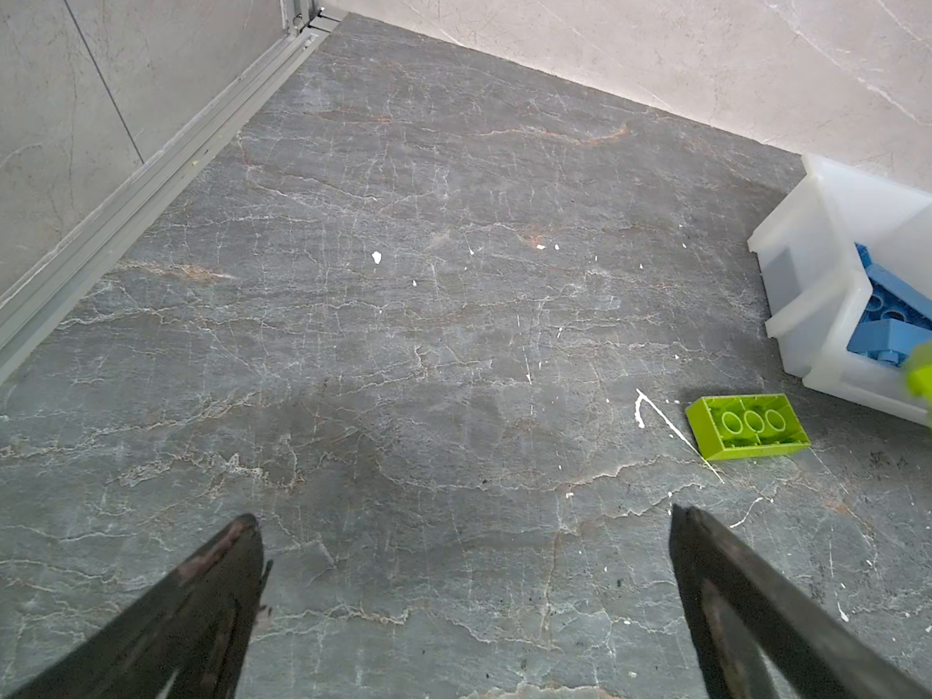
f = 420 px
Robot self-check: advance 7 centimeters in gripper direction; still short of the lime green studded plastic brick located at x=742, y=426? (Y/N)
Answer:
Y.
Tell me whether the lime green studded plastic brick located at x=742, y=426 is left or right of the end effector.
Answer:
Right.
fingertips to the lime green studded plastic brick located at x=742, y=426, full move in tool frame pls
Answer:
17.0 centimeters right / 9.2 centimeters down / 13.7 centimeters forward.
